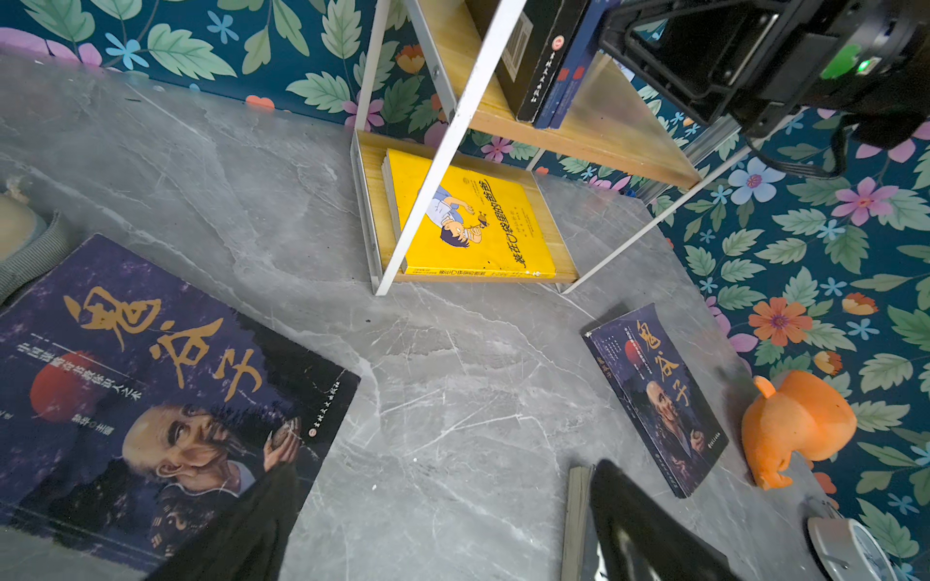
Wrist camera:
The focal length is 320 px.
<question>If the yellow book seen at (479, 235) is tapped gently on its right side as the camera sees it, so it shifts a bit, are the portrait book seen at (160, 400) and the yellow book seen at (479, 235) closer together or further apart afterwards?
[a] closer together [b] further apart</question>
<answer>[a] closer together</answer>
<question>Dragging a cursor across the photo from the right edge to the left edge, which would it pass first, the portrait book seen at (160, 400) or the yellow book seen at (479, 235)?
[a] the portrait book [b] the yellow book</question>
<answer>[b] the yellow book</answer>
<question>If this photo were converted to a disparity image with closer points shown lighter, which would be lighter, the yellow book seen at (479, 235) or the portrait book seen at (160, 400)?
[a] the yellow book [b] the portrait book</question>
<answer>[b] the portrait book</answer>
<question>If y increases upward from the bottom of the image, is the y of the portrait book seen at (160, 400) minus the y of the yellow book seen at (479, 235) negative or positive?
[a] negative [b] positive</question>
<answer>[a] negative</answer>
